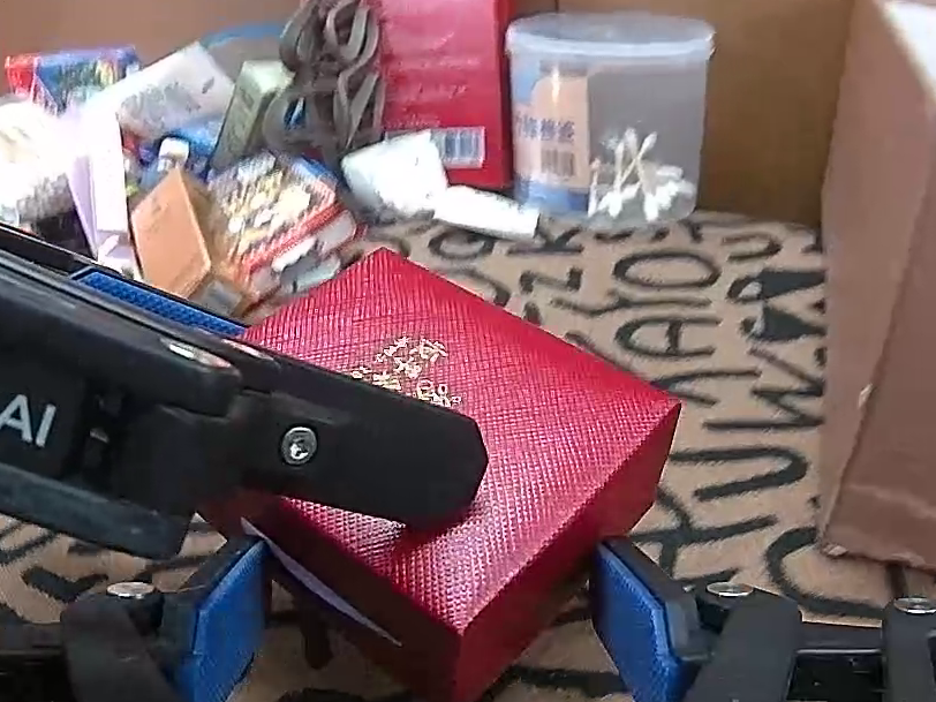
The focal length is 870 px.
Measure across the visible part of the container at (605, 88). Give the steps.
Actual size ≈ 8.3 cm
Opposite edges: (513, 120), (703, 120)
Size in the image = 703 - 513 = 190 px
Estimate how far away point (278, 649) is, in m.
0.179
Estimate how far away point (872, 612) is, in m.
0.182
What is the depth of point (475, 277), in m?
0.339
